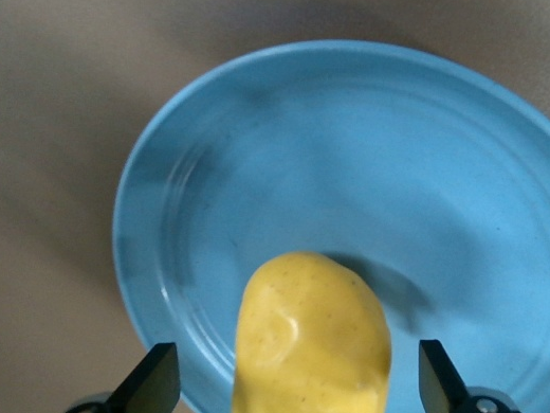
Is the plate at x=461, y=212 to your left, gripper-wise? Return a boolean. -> False
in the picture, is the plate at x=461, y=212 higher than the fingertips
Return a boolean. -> True
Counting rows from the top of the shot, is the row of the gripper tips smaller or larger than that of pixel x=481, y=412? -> Smaller
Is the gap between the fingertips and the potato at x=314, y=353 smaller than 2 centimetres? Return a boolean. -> False
